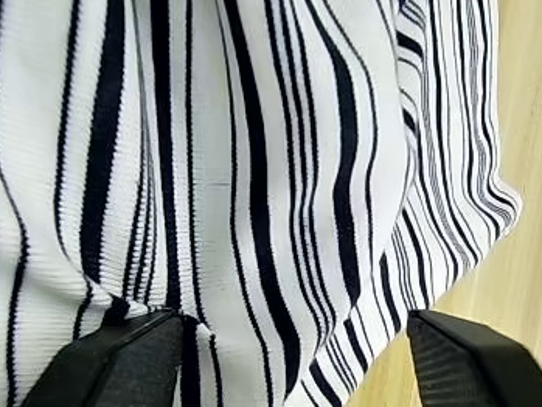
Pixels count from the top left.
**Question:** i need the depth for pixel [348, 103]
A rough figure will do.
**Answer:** 5 in

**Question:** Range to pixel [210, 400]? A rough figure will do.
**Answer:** 4 in

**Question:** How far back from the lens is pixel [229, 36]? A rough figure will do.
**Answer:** 4 in

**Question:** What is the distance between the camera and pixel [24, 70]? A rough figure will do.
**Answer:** 3 in

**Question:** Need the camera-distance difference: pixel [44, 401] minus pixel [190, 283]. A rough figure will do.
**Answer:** -2 in

